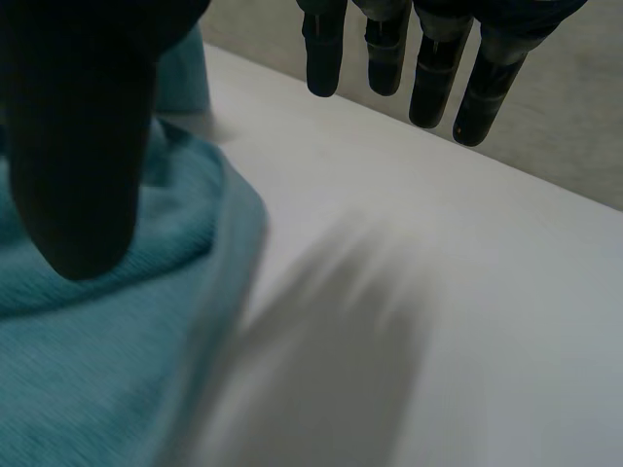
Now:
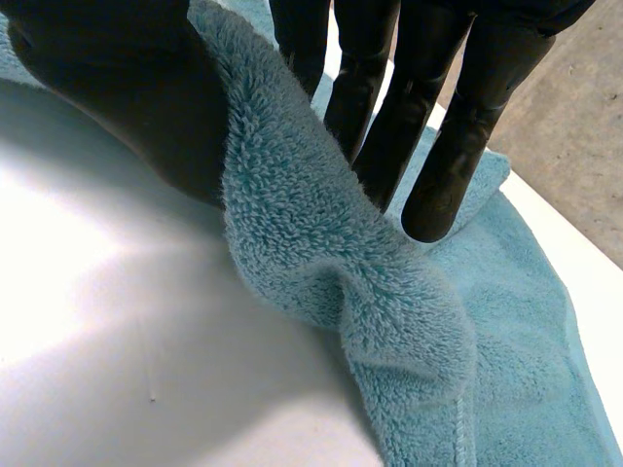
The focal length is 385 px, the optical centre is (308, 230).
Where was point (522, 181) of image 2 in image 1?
[382, 115]
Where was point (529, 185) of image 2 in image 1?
[390, 116]
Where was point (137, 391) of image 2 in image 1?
out of view
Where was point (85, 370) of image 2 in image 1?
out of view
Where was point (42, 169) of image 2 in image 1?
out of view
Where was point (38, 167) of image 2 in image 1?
out of view
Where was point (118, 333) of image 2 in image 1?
out of view
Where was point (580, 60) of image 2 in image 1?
out of view
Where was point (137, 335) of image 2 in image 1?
out of view
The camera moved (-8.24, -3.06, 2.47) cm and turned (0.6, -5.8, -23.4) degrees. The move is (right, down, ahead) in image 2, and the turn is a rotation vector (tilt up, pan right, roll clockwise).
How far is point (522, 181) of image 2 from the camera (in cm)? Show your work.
Same point in image 1: (382, 115)
Lens distortion: small
Corrected for the turn = (382, 115) rotated by (-0.6, 5.8, 23.4) degrees = (462, 164)
Disparity in x = 462 - 522 = -60 px
Pixels from centre = 462 - 308 = 154 px
Depth = (focal length * move right - pixels from centre * move ahead) / disparity = (385 * (-8.24) - 154 * 2.47) / (-60) = (-3172.4 - 380.38) / (-60) = -3552.78 / (-60) = 59.2 cm
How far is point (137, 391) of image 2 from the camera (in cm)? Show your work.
Same point in image 1: out of view, so can't triangulate
Estimated depth: about 12.7 cm
